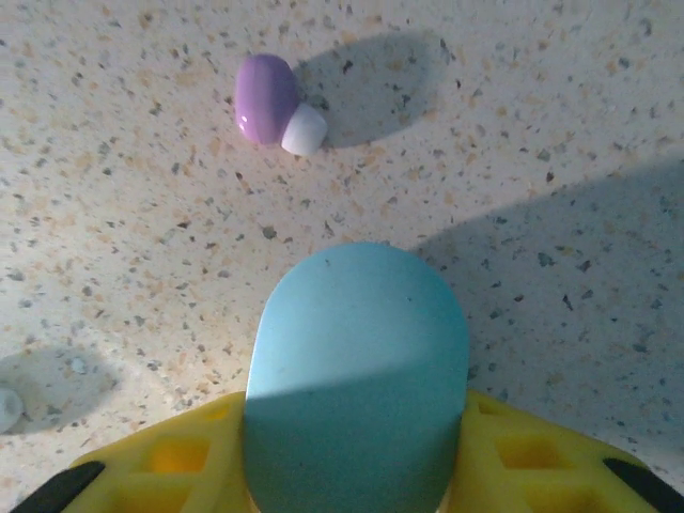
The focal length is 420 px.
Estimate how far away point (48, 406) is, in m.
0.11
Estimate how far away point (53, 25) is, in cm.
11.5
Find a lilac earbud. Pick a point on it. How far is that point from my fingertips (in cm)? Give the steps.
Where the fingertips would meet: at (349, 416), depth ≈ 9.3 cm
Lilac earbud: at (271, 114), depth ≈ 9.7 cm
Forward = object depth - fingertip depth = 9.7 - 9.3 = 0.4 cm
Right of the fingertips ≈ -1.8 cm
Down from the fingertips ≈ -6.9 cm
Straight-line distance = √(forward² + right² + down²) = √(0.4² + (-1.8)² + (-6.9)²) = 7.1 cm
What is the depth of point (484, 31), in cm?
10.8
